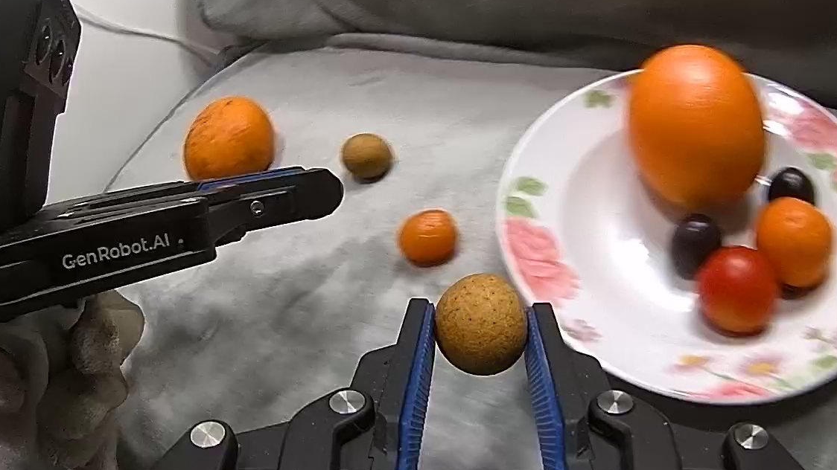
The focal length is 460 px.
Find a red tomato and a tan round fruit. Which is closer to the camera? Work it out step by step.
Red tomato: at (738, 285), depth ≈ 14.1 cm
Tan round fruit: at (477, 318), depth ≈ 10.9 cm
Depths: 10.9 < 14.1
Answer: tan round fruit
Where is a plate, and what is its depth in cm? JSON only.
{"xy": [581, 230], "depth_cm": 19.9}
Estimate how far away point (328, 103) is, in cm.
34.1
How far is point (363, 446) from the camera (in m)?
0.070
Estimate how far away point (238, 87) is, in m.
0.410
